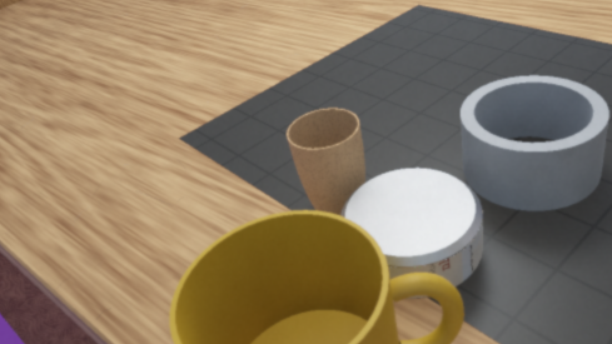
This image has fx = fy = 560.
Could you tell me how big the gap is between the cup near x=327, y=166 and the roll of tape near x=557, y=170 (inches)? 2.7 in
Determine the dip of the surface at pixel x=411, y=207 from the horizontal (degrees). 0°
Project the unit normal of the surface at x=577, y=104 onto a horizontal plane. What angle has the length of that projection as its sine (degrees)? 90°
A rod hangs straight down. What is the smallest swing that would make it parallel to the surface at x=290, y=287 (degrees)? 1°
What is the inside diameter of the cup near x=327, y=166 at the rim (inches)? 1.8 in
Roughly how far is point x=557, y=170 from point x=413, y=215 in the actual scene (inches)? 3.8 in
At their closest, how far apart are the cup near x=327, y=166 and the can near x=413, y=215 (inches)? 0.3 in
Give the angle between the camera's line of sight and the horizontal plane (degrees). 36°
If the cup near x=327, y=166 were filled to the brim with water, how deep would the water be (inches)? 2.4 in
